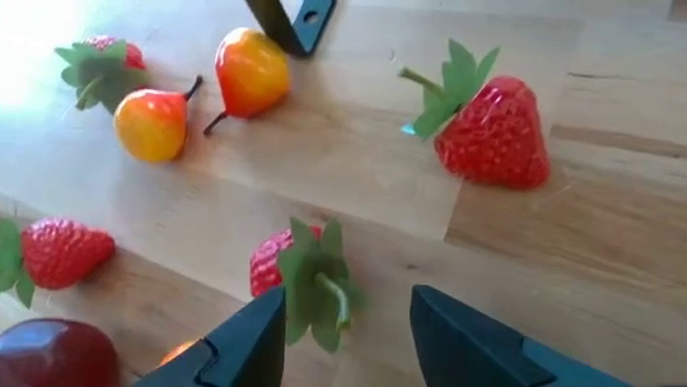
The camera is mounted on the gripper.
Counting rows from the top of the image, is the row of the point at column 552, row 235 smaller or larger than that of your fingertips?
smaller
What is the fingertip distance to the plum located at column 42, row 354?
4 inches
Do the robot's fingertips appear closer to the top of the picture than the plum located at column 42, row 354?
yes
